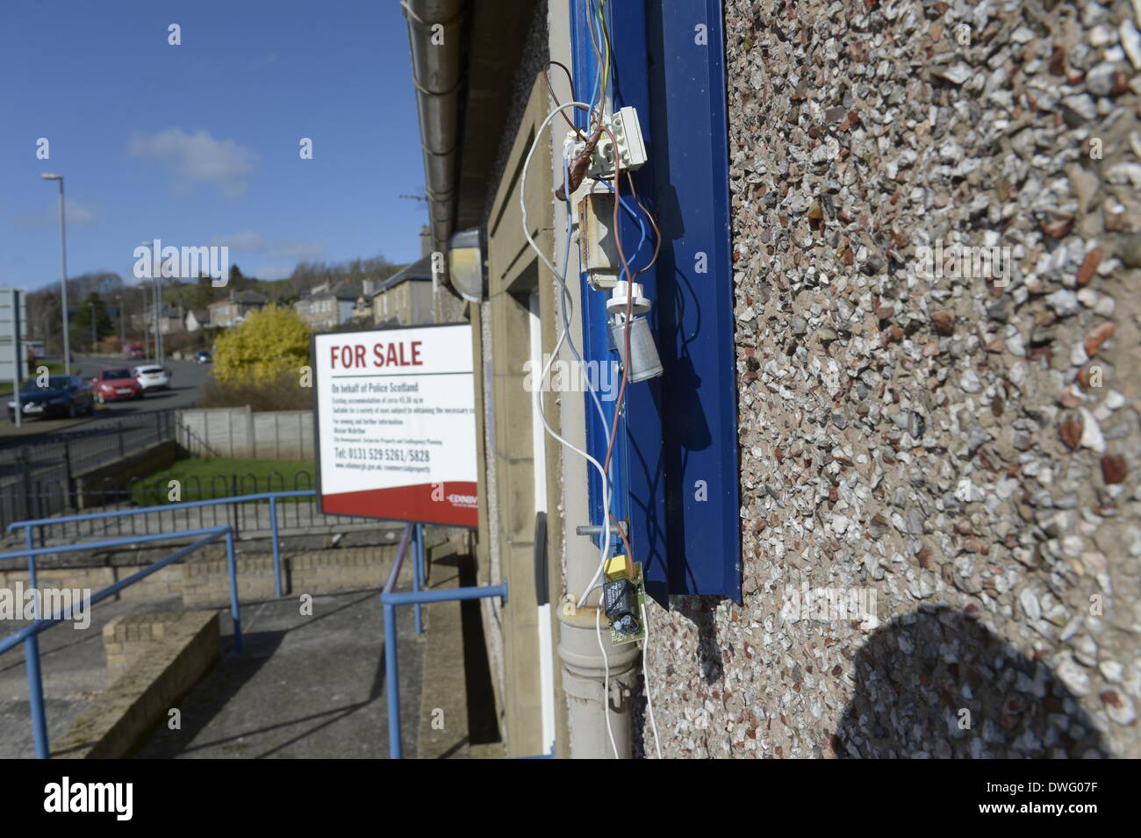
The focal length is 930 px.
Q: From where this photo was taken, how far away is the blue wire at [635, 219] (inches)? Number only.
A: 45.4
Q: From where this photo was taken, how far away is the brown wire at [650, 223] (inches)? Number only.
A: 45.2
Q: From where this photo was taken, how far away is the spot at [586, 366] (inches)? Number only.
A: 50.2
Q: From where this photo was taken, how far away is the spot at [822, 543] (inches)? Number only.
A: 38.1
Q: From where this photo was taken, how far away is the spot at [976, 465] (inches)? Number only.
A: 30.4
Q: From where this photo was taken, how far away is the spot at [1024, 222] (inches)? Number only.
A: 28.7
